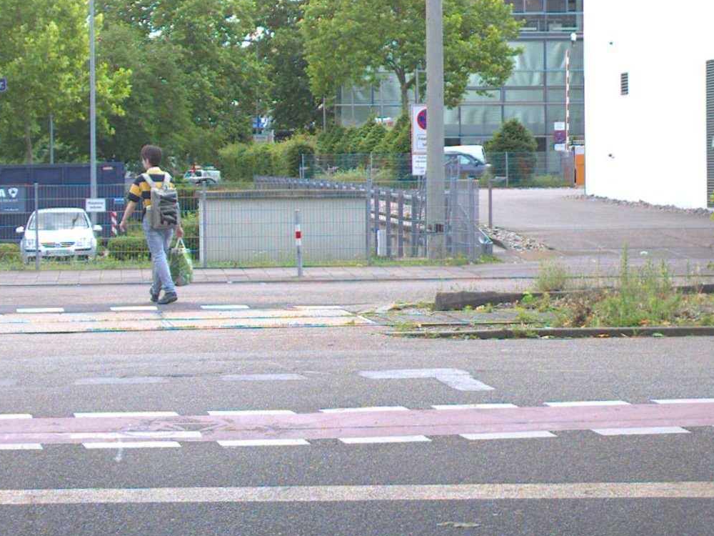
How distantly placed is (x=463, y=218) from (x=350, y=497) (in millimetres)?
27562

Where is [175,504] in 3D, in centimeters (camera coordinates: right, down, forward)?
(-82, 106, 1107)

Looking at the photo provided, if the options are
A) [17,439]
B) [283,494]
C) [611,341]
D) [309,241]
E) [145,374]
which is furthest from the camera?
[309,241]

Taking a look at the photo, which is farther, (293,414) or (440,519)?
(293,414)

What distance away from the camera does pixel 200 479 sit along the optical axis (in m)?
12.0

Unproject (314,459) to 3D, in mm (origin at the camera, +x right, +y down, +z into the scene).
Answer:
(-223, 995, 12805)

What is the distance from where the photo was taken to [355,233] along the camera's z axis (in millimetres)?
42747

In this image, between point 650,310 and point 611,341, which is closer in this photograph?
point 611,341

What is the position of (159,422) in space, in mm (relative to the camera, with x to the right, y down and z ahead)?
(-1160, 901, 14423)

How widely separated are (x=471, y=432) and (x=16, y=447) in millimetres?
2602

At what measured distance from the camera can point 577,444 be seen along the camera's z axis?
13.5 metres

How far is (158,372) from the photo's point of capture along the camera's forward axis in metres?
17.8

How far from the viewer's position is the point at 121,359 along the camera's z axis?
19313 millimetres

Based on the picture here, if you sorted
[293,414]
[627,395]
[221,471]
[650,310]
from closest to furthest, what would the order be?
[221,471]
[293,414]
[627,395]
[650,310]

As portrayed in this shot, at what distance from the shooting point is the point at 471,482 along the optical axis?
12.0 metres

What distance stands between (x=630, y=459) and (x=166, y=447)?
2569 millimetres

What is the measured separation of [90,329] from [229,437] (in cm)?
1008

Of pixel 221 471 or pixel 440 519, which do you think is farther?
pixel 221 471

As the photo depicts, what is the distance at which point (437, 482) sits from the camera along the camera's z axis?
12.0 meters

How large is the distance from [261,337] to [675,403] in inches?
289

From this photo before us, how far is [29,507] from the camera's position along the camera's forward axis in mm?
10926

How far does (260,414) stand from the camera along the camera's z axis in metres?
15.0

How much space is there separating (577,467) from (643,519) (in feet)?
5.42
